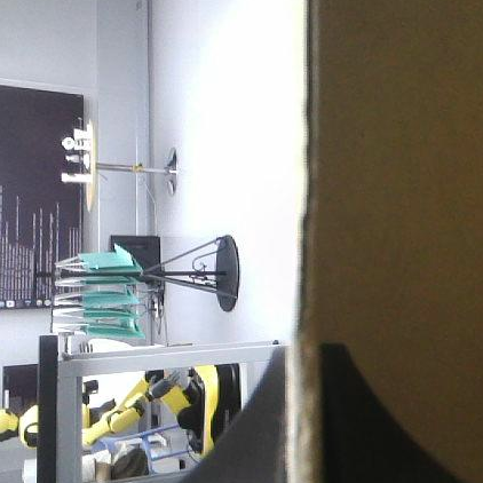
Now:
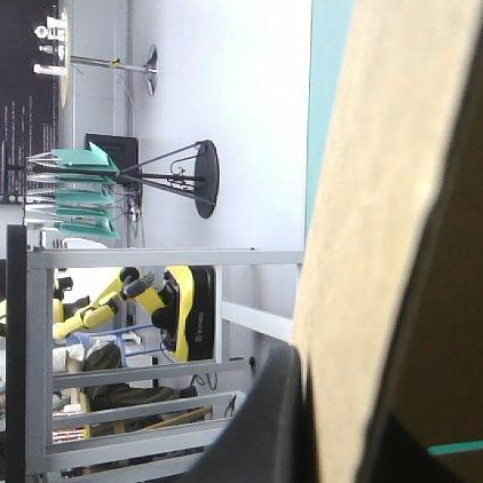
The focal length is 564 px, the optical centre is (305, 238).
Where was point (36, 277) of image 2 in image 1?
[65, 386]
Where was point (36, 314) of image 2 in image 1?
[65, 424]
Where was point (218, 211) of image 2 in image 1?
[239, 303]
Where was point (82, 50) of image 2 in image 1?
[107, 157]
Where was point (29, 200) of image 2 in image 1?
[56, 305]
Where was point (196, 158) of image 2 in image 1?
[217, 253]
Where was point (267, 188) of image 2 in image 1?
[287, 279]
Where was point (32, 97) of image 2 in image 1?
[59, 204]
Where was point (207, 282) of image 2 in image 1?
[232, 379]
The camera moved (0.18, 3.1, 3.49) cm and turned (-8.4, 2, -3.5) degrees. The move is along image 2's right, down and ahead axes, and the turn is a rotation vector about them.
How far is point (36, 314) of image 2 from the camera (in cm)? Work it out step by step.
Same point in image 1: (65, 424)
Lens distortion: small
Corrected for the turn = (65, 424) rotated by (8.4, -2, 3.5) degrees = (42, 323)
Shift in y = 323 − 314 = 9 px, too small to triangulate
Depth ≈ 151.6 cm
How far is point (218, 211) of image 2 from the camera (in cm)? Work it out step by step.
Same point in image 1: (239, 303)
Lens distortion: small
Corrected for the turn = (239, 303) rotated by (8.4, -2, 3.5) degrees = (218, 215)
Shift in y = 215 − 211 = 4 px, too small to triangulate
Depth ≈ 335.1 cm
